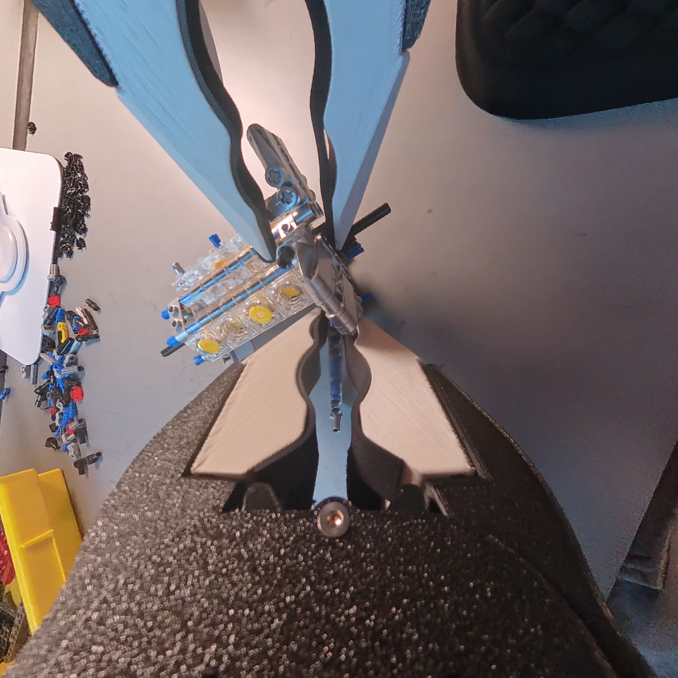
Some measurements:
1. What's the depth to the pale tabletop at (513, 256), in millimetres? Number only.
149
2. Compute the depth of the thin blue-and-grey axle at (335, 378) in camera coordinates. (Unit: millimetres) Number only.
150
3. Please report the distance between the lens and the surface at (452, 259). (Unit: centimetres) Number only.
16.1
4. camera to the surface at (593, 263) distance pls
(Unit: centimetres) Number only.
13.7
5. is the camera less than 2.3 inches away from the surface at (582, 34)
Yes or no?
No.
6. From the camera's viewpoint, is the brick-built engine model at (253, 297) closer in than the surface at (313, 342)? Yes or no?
No.
